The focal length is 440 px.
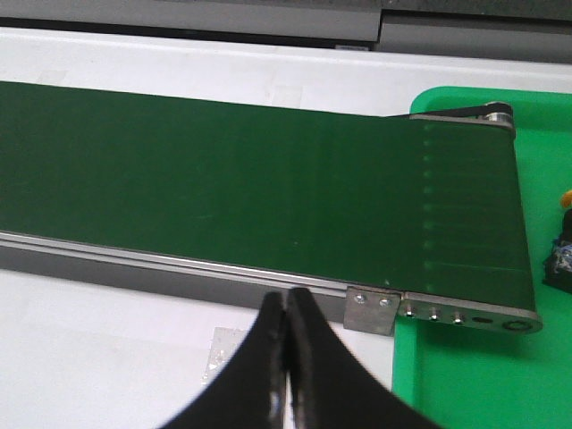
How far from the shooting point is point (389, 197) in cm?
31.1

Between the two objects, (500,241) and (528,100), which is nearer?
(500,241)

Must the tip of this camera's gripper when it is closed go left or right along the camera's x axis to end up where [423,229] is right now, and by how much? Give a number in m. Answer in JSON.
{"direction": "right", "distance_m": 0.091}

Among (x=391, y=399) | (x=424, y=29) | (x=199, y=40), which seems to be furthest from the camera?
(x=199, y=40)

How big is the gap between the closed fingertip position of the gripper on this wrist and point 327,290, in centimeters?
17.1

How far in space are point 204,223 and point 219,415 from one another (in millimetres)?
248

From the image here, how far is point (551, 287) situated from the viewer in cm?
33.8

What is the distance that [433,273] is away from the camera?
0.276 metres

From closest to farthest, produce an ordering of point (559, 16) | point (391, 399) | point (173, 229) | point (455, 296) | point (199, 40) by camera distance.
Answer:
point (391, 399), point (455, 296), point (173, 229), point (559, 16), point (199, 40)

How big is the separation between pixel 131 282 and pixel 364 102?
29.2cm

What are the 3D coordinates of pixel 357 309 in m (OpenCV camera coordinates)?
(0.050, 0.071, 0.296)

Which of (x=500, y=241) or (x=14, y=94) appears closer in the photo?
(x=500, y=241)

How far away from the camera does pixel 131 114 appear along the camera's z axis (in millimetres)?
372

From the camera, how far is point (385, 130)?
346mm

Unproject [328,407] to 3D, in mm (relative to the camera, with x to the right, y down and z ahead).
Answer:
(7, 29, 64)

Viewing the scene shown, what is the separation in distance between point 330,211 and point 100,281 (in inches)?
7.67

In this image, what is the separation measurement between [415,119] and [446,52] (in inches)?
8.16

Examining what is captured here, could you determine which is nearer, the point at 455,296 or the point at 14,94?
the point at 455,296

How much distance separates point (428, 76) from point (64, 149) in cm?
36.9

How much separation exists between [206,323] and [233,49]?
333mm

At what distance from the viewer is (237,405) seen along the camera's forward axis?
66 mm

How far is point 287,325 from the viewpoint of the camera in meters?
0.092

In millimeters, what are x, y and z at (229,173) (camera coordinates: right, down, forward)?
(-41, -23, 331)

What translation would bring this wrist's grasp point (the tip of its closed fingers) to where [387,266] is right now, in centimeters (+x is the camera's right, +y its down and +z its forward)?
(6.3, 0.8, 16.4)

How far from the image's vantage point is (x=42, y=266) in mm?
347

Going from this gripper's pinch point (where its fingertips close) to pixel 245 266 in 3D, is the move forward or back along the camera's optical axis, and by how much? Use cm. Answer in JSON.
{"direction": "forward", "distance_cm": 17.1}

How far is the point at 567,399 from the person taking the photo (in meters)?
0.294
